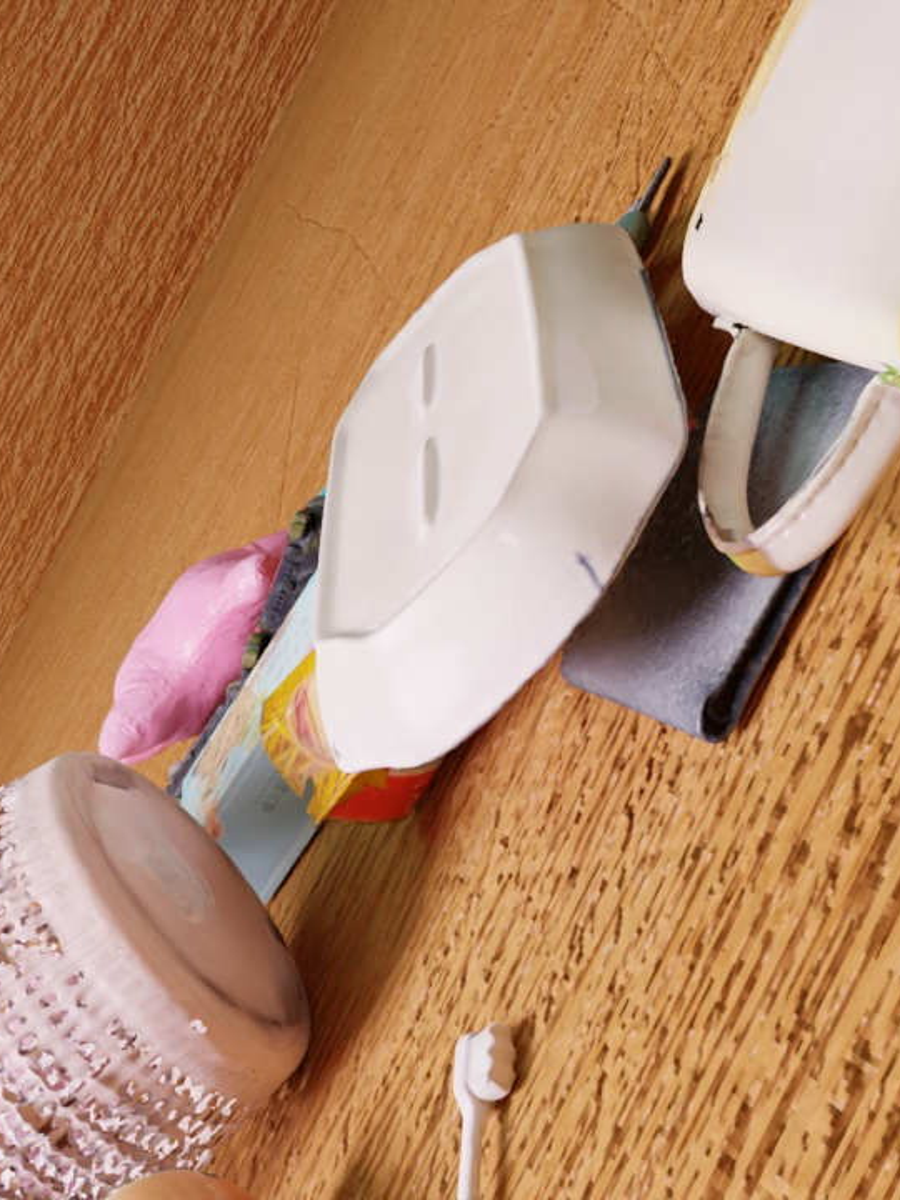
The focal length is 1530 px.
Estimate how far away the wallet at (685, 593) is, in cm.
46.6
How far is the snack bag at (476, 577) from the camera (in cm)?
57.0
